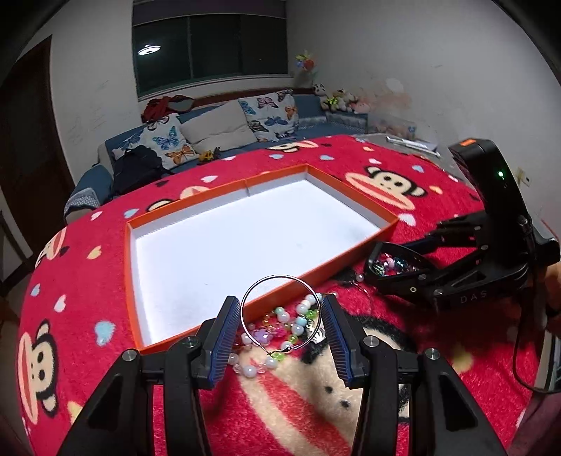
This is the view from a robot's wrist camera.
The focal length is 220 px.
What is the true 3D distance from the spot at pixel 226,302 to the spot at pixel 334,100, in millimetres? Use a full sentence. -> Measured point to point, the spot at pixel 226,302 and the spot at pixel 334,100 are 2524mm apart.
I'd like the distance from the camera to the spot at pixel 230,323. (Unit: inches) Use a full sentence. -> The distance between the lens and the spot at pixel 230,323 is 3.9in.
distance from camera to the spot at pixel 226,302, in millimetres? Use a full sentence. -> In this image, the depth of the spot at pixel 226,302 is roughly 113mm.
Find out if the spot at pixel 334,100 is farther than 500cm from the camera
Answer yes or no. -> No.
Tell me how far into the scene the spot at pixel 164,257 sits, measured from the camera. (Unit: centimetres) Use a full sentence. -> The camera is separated from the spot at pixel 164,257 by 22.9cm.
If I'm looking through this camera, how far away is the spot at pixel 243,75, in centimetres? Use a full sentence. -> The depth of the spot at pixel 243,75 is 207.0cm.
